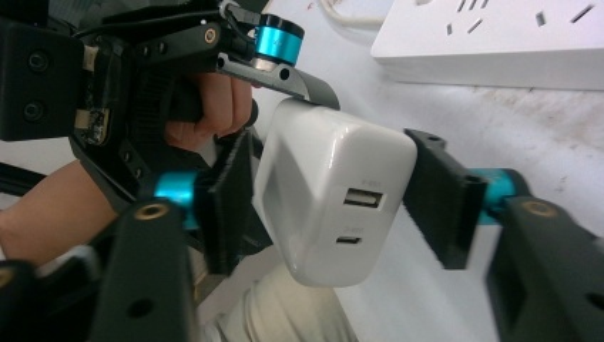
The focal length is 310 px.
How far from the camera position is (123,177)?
0.140 m

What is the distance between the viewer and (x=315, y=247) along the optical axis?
93 mm

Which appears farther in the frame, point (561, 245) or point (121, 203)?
point (121, 203)

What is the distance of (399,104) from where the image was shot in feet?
0.688

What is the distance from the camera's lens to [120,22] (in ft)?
0.430

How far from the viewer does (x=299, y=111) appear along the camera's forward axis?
0.101 meters

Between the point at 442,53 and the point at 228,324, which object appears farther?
the point at 228,324

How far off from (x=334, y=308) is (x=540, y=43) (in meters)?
0.286

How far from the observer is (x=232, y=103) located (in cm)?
19.2

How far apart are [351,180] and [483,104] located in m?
0.122

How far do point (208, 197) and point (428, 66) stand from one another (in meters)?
0.155

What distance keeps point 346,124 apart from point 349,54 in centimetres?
21.2

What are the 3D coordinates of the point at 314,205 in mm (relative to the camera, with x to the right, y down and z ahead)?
(4, 10, 88)

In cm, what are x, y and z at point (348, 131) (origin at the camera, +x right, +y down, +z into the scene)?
(1.2, -1.0, 8.2)

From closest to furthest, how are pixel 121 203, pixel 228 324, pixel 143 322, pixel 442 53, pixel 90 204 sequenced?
pixel 143 322
pixel 121 203
pixel 442 53
pixel 90 204
pixel 228 324

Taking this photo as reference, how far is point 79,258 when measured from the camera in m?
0.064

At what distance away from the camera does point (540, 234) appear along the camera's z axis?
2.41 inches

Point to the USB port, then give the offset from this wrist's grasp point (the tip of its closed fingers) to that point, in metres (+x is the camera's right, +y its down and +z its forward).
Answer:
(362,197), offset (0.009, 0.001, -0.021)
